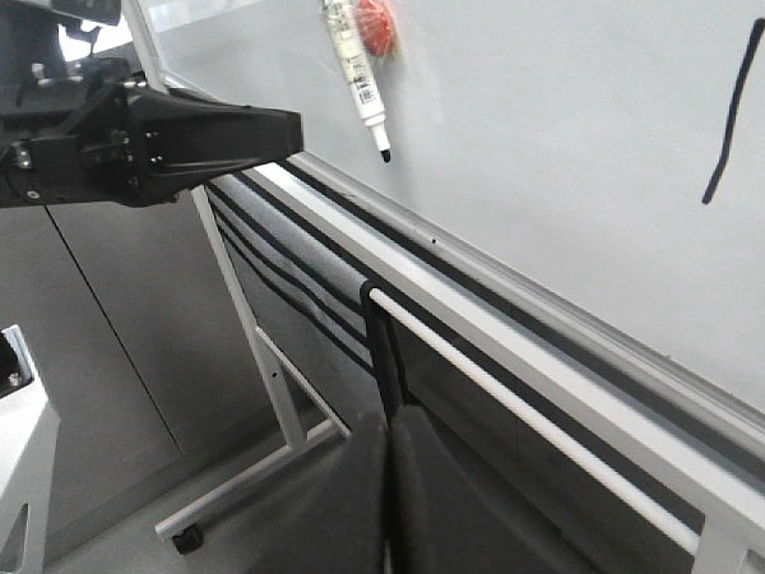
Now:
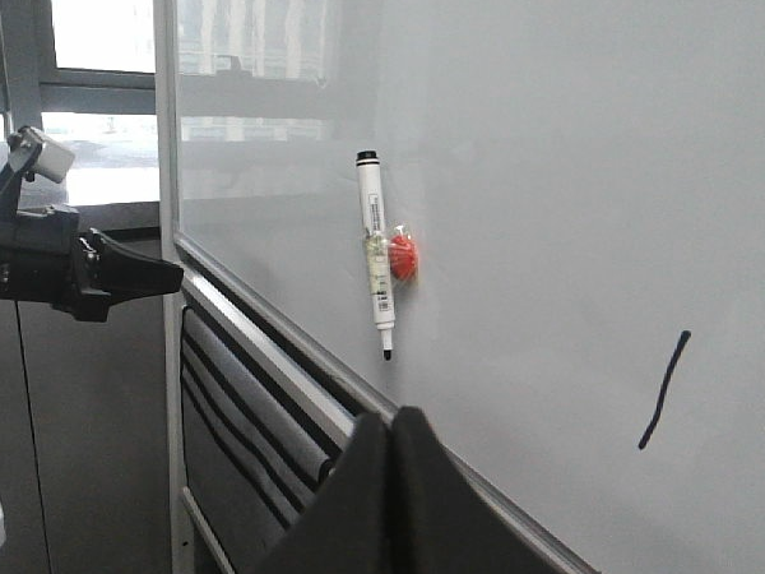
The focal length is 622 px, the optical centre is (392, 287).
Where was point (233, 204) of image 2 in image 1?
[195, 18]
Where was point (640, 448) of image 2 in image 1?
[705, 203]
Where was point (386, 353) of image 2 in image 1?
[385, 155]
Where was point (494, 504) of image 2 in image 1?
[536, 300]
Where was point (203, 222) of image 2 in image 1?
[177, 50]
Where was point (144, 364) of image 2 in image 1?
[182, 219]
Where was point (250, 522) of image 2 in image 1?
[316, 350]
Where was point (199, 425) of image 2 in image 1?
[246, 268]
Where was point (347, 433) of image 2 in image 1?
[374, 251]
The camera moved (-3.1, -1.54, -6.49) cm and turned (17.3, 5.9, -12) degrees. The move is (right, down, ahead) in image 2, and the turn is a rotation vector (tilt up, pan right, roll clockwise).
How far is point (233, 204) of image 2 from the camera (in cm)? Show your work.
Match in image 1: (195, 18)
Lens distortion: small
Corrected for the turn = (195, 18) rotated by (-17.3, -5.9, 12) degrees = (182, 176)
Disparity in x = 182 - 233 = -51 px
Pixels from centre = 182 - 392 = -210 px
Depth = (focal length · move right - pixels from centre · move ahead) / disparity = (622 · (-3.1) - (-210) · (-6.49)) / (-51) = (-1928.2 - 1362.9) / (-51) = -3291.1 / (-51) = 64.5 cm
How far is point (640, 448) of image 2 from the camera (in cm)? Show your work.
Match in image 1: (705, 203)
Lens distortion: small
Corrected for the turn = (705, 203) rotated by (-17.3, -5.9, 12) degrees = (625, 450)
Disparity in x = 625 - 640 = -15 px
Pixels from centre = 625 - 392 = 233 px
Depth = (focal length · move right - pixels from centre · move ahead) / disparity = (622 · (-3.1) - 233 · (-6.49)) / (-15) = (-1928.2 - (-1512.17)) / (-15) = -416.03 / (-15) = 27.7 cm
